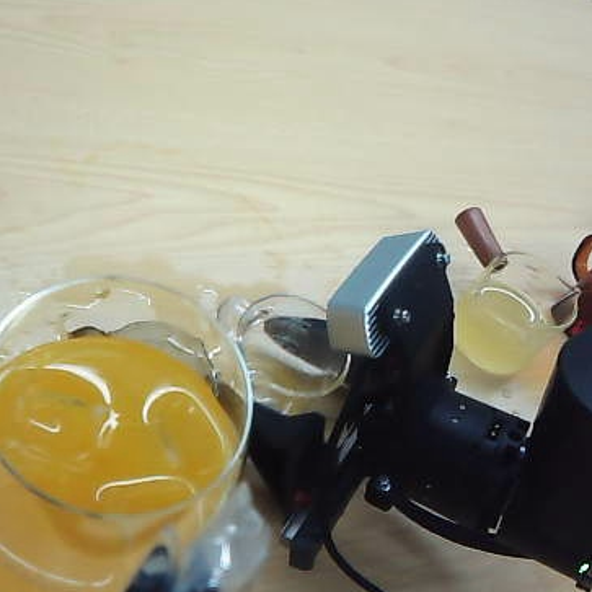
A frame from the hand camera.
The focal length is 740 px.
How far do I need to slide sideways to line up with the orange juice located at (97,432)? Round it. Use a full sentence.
Lining my fingers up with the orange juice located at (97,432) takes a sideways move of 3 centimetres to the left.
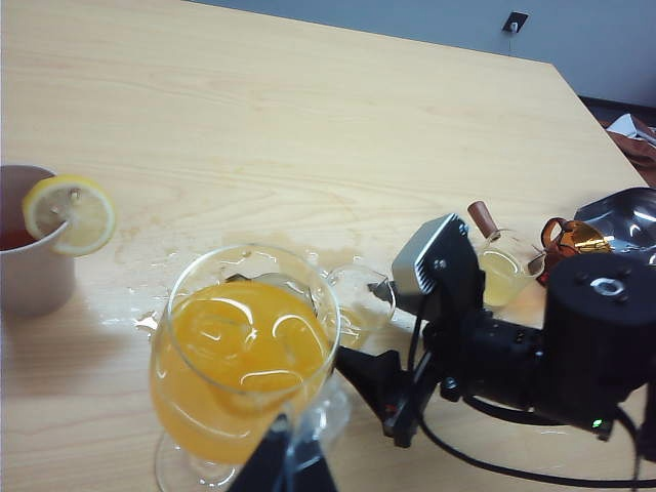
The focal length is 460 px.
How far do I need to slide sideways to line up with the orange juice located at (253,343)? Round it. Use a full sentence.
Lining my fingers up with the orange juice located at (253,343) takes a sideways move of 3 centimetres to the left.
